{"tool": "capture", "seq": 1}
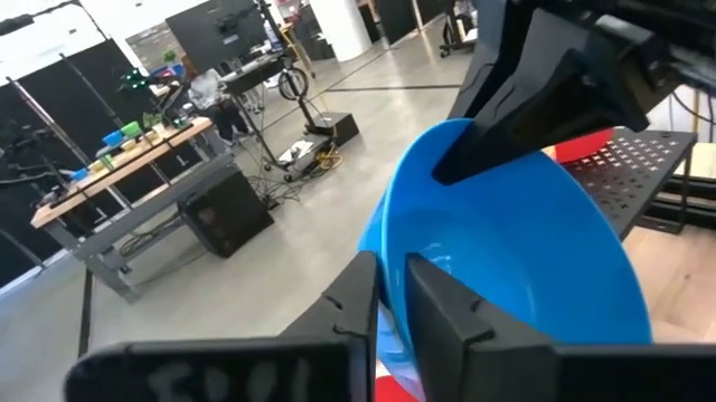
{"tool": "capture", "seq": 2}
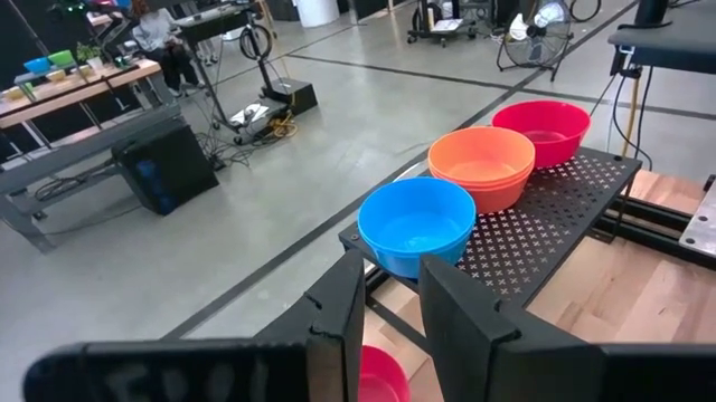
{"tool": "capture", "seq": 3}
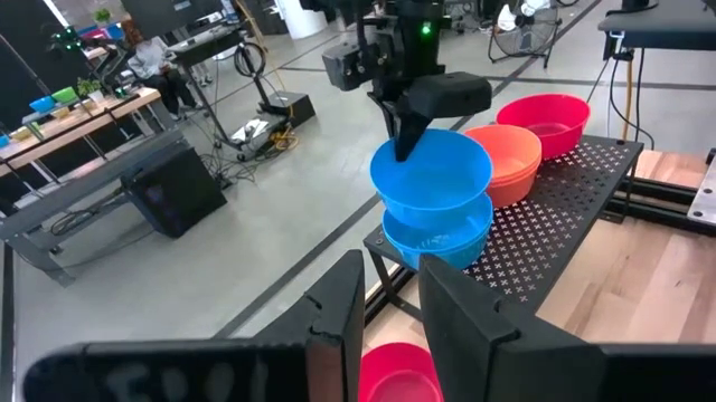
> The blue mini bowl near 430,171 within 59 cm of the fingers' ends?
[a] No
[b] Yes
b
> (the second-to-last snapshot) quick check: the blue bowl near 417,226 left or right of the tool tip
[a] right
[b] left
a
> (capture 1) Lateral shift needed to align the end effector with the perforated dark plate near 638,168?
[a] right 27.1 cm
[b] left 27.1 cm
a
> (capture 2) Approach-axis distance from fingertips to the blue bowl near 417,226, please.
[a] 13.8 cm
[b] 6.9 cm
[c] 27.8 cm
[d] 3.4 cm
c
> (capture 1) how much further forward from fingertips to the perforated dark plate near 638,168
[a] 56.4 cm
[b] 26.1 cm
b
